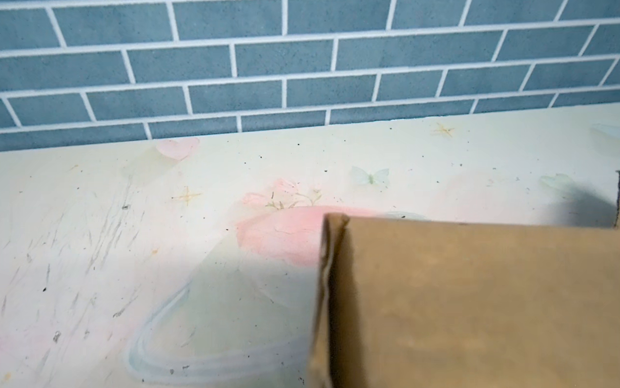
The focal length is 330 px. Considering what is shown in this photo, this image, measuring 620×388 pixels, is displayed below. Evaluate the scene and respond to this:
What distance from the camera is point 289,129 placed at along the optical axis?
44.2 cm

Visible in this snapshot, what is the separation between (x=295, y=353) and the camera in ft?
0.701

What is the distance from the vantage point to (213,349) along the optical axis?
8.29 inches

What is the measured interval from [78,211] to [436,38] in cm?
46.1

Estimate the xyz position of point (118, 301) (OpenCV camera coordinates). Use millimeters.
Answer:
(-150, 78, 234)

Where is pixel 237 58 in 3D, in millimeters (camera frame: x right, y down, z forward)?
(-93, -152, 423)

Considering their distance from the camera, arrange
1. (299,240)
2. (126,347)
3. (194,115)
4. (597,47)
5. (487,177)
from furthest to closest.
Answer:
(597,47) → (194,115) → (487,177) → (299,240) → (126,347)

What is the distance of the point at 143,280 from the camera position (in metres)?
0.251

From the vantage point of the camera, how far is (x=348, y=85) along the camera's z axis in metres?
0.475

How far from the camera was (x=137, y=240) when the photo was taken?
0.284 m

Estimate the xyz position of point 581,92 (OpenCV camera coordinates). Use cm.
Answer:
(39.7, -13.4, 55.9)

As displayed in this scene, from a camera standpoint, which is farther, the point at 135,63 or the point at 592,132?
the point at 592,132

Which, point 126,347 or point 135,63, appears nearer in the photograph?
point 126,347

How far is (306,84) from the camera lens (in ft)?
1.510

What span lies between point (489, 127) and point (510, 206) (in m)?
0.156

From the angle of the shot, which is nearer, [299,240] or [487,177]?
[299,240]

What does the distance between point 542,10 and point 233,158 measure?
16.48 inches

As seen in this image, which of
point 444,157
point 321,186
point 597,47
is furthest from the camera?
point 597,47

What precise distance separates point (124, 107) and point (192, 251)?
0.252 meters

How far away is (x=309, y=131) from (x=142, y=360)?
12.53 inches

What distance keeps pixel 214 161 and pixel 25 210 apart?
19.6cm

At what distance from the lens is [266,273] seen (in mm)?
265

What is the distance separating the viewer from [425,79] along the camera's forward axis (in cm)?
49.4
